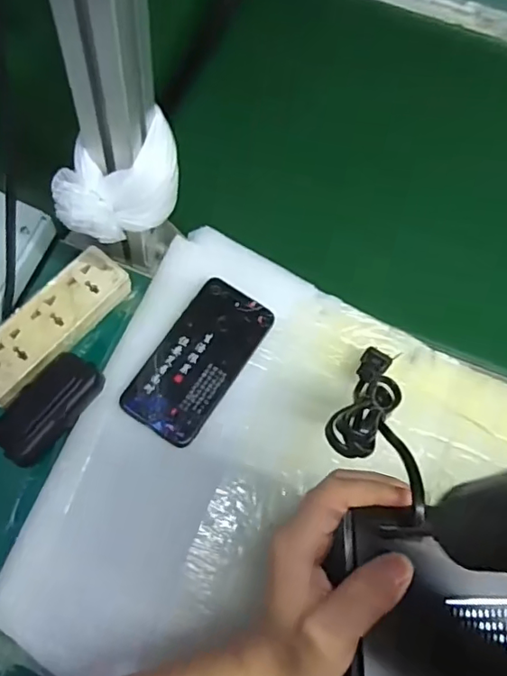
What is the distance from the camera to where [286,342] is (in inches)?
20.72

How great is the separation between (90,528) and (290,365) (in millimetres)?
232

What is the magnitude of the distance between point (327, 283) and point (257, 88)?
273mm

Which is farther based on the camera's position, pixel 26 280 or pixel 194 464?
pixel 26 280

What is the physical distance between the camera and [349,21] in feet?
2.468

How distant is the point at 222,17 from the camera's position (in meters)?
0.771

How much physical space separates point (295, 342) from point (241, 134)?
0.368 metres

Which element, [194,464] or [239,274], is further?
[239,274]

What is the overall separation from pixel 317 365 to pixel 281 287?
8.7cm

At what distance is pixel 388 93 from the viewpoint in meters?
0.774

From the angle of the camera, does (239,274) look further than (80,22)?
Yes

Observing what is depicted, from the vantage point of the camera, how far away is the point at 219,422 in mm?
488

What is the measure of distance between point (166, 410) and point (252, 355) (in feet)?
0.310

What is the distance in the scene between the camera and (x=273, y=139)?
30.80 inches

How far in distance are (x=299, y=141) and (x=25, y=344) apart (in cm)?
48.8

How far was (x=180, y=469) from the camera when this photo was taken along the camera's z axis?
47.3cm

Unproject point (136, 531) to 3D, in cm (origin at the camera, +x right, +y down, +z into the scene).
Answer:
(-10.2, 16.9, 45.4)

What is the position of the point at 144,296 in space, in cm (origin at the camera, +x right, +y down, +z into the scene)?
(-10.6, -3.8, 53.0)

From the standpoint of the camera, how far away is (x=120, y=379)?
1.614 feet

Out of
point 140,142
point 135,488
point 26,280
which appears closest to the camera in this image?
point 140,142

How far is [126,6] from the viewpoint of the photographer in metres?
0.316

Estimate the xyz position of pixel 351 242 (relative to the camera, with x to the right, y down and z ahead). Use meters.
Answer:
(0.133, -0.129, 0.817)

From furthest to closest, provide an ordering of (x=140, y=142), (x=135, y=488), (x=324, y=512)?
(x=135, y=488)
(x=140, y=142)
(x=324, y=512)
